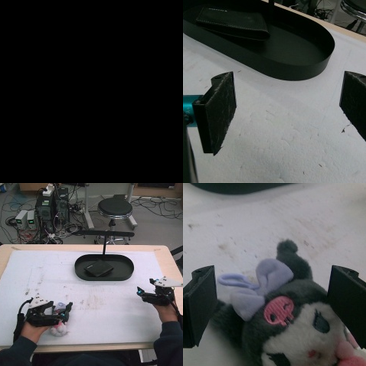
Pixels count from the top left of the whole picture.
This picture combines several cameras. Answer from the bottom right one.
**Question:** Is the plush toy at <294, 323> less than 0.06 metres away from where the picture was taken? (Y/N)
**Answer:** N

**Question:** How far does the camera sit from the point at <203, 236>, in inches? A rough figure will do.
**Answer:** 7

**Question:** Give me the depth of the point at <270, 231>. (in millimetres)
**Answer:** 219

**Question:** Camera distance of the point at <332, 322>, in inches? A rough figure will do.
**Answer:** 4

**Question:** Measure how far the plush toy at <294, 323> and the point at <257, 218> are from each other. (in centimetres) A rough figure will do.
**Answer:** 17

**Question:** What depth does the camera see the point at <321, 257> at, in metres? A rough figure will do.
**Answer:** 0.21

